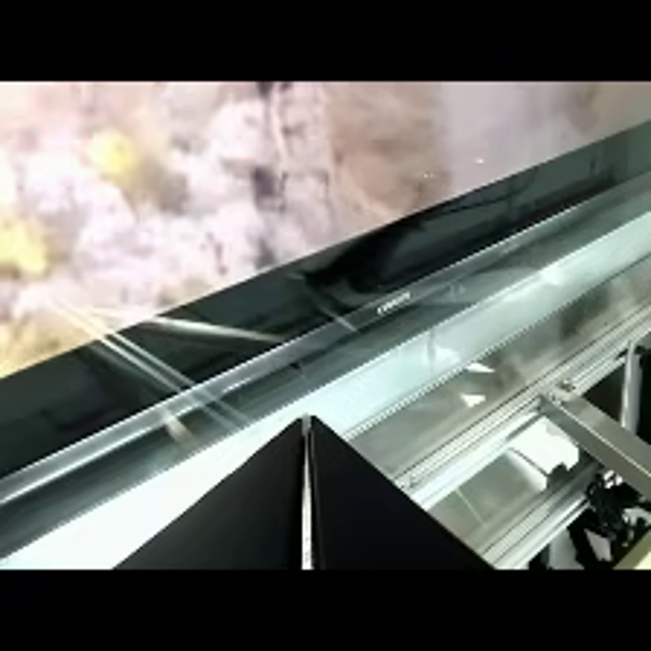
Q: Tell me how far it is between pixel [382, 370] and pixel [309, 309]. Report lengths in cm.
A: 6.0 cm
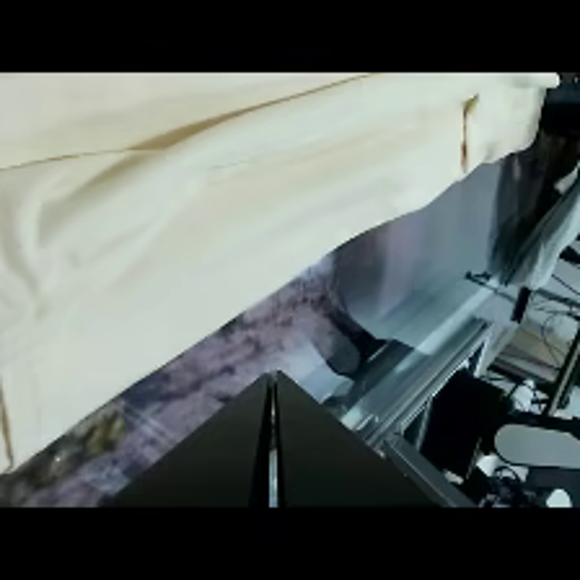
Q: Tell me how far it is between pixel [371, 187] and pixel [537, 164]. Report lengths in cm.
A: 52.4 cm
